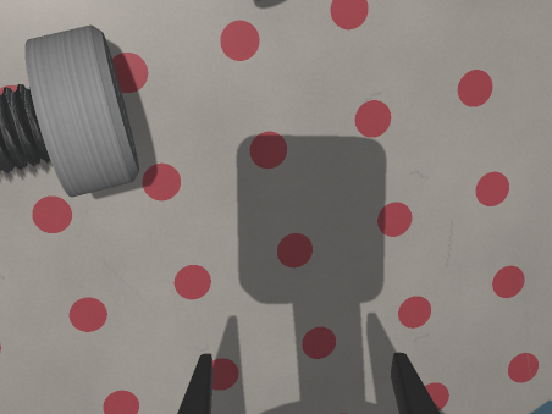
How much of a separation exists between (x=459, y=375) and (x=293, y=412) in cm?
5.4

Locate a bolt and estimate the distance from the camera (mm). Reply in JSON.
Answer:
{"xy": [4, 130], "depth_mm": 149}

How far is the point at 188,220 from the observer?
7.48 inches

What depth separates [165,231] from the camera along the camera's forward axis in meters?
0.190

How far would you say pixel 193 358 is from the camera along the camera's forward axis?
0.661 feet

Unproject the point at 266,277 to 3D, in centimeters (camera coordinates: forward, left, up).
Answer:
(19.9, 0.3, -2.1)

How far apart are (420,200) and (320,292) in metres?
0.040

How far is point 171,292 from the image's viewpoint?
0.195 metres

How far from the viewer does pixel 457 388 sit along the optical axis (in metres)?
0.223

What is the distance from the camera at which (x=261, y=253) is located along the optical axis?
0.197 metres

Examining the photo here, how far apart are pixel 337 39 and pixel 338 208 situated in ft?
0.157

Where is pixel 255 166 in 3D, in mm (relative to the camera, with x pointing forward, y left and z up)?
(190, 6, 11)

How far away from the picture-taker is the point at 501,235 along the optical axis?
21.1 centimetres

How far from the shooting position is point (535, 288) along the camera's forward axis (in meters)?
0.219
